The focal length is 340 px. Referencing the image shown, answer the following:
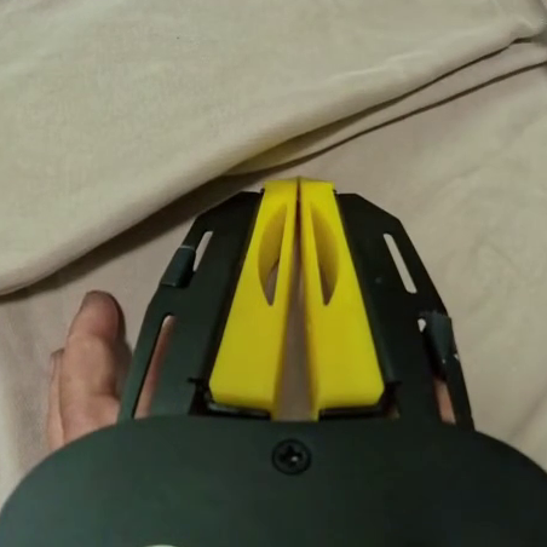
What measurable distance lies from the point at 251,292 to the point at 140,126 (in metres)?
0.10

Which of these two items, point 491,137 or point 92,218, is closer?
point 92,218

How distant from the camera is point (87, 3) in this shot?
141 mm

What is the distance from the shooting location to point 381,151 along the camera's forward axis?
167 mm

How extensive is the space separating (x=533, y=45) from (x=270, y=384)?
0.33 meters

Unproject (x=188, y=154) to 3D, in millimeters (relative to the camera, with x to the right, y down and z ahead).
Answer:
(-36, -48, 133)

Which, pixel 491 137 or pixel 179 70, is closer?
pixel 179 70

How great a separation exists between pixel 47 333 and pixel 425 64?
239mm

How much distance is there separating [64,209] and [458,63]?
9.10 inches

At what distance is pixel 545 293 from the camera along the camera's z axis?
6.57 inches

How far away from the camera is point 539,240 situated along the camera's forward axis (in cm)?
17.2

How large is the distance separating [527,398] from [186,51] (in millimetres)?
261

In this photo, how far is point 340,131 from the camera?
15.5 cm

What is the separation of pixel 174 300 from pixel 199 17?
0.15 metres

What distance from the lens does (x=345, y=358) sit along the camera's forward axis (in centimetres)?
7.3

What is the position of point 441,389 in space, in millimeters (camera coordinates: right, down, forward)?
(36, 27, 69)

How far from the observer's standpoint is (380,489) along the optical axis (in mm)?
50

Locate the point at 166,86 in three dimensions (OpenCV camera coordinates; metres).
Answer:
(-0.052, -0.084, 0.137)

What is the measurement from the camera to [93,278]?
13.9 cm

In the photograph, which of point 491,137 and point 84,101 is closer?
point 84,101

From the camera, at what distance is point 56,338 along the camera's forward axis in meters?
0.13
